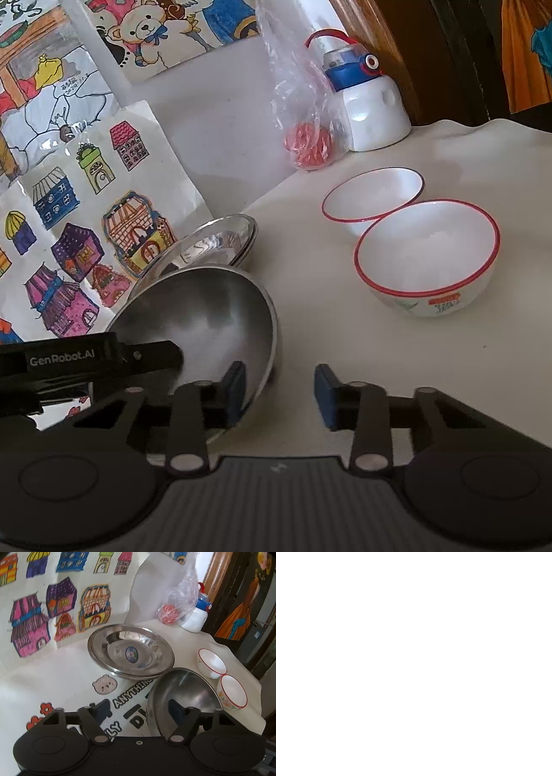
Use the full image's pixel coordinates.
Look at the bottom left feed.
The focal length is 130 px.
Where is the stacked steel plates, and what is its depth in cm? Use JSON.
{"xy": [131, 652], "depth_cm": 26.1}
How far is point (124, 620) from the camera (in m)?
0.327
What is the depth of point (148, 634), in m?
0.293
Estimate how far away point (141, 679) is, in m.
0.188
